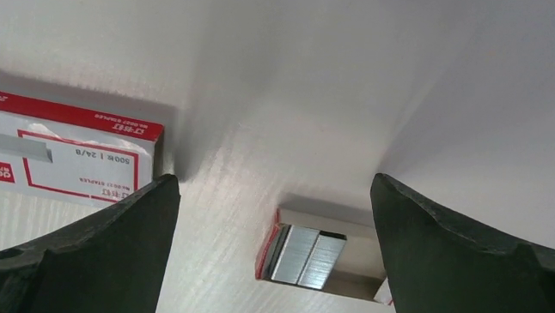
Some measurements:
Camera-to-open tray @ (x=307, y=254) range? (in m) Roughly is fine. 0.16 metres.
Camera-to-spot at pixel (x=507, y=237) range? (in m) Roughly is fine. 0.09 metres.
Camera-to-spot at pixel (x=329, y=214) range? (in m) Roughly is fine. 0.16 metres.
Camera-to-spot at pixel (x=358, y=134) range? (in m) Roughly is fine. 0.14 metres.
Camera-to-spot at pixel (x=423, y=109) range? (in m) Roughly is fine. 0.13 metres.
